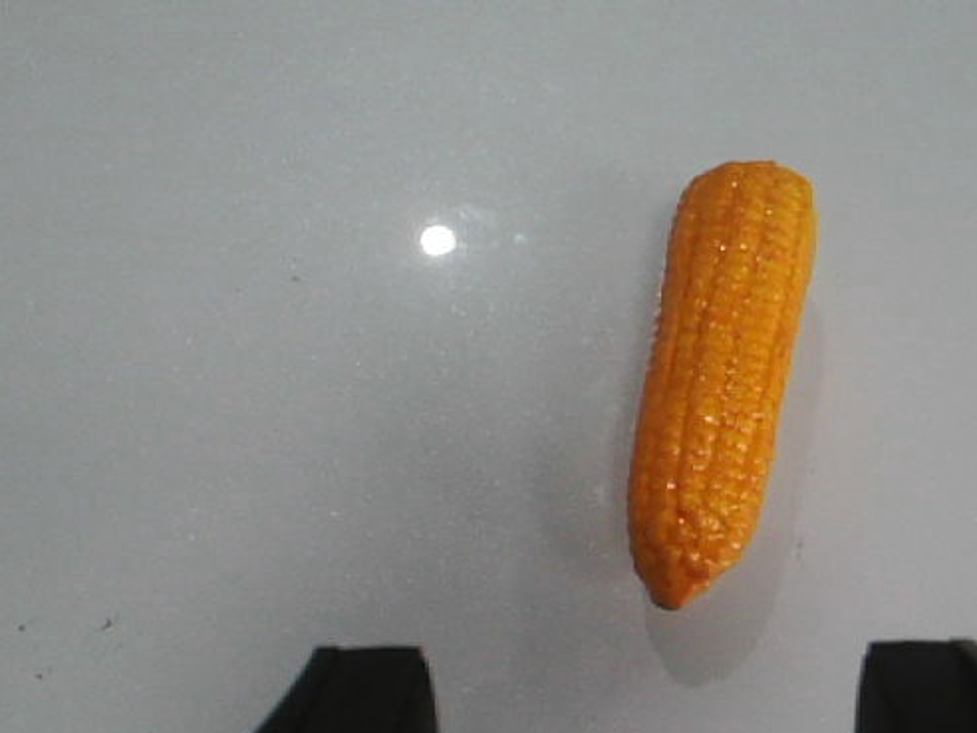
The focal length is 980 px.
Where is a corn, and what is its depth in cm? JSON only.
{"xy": [741, 243], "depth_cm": 27.9}
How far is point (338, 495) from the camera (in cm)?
29.6
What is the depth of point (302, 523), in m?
0.293
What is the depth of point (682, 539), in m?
0.263
